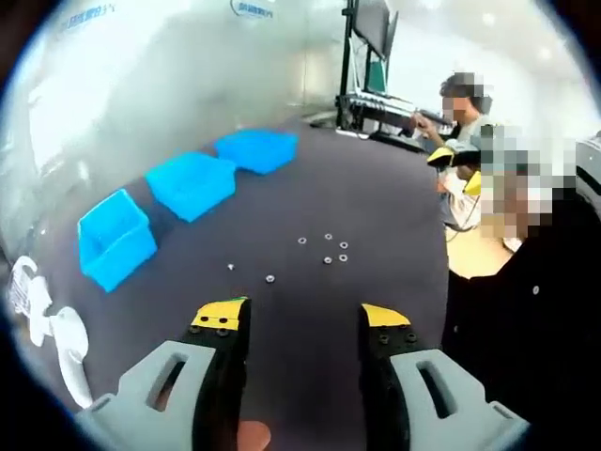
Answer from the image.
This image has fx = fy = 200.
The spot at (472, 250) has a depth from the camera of 110.6 cm.
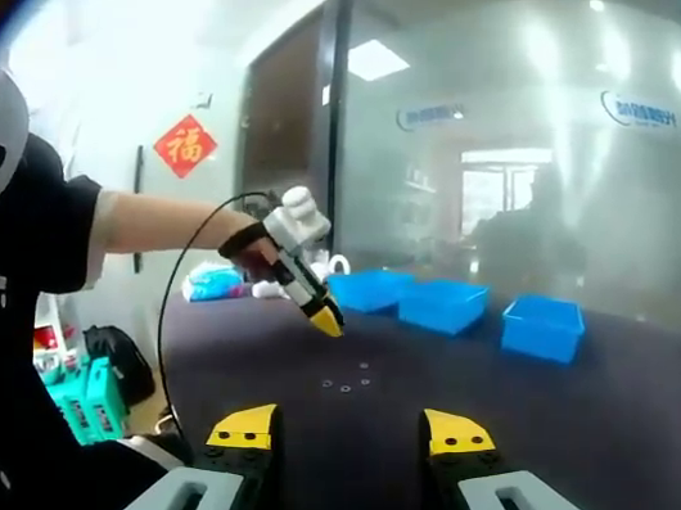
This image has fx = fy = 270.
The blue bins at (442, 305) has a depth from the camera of 37.9 cm.
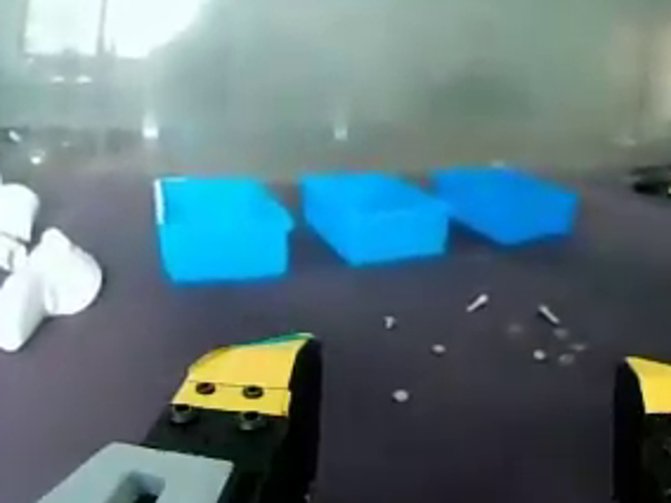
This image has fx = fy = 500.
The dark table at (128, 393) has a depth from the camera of 27.5 cm.
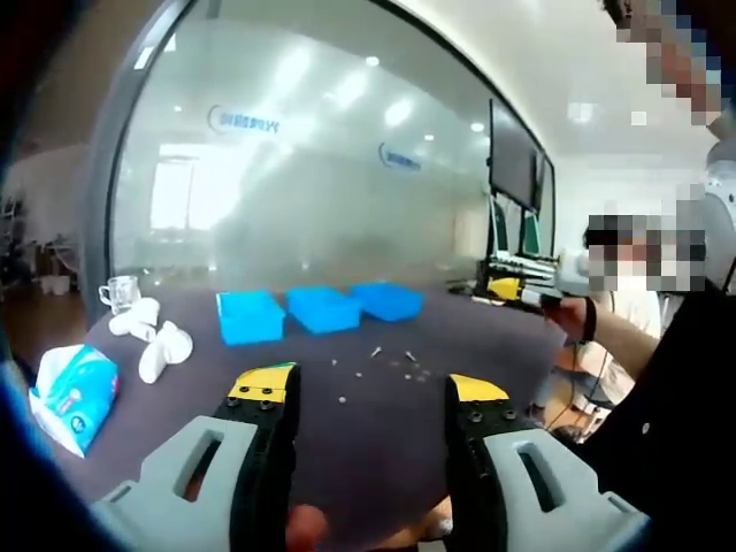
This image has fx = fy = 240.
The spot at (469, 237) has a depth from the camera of 136.9 cm.
